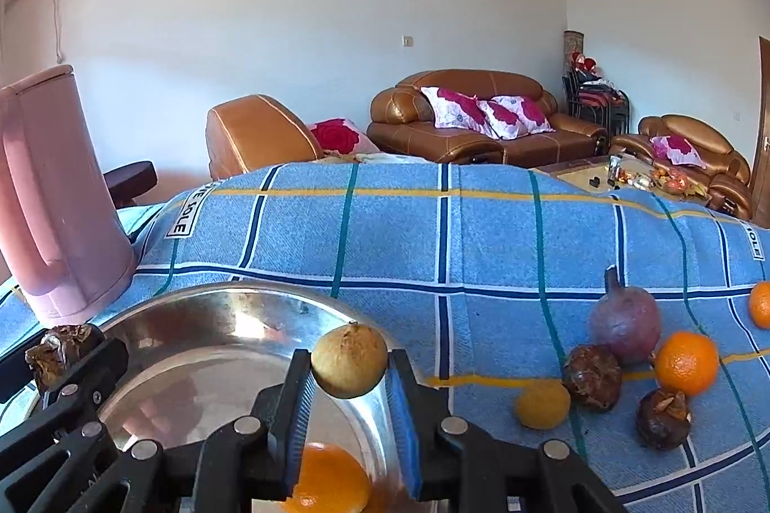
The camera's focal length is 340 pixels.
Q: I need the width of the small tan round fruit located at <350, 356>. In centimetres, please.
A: About 2.5 centimetres across.
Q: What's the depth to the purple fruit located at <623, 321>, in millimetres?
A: It's about 149 millimetres away.
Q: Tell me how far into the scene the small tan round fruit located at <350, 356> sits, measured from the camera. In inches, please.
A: That's 4.1 inches.
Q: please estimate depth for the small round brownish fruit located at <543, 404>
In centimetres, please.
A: The small round brownish fruit located at <543, 404> sits about 14.1 centimetres away.
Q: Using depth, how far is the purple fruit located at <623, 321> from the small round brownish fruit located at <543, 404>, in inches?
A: Best guess: 2.9 inches.
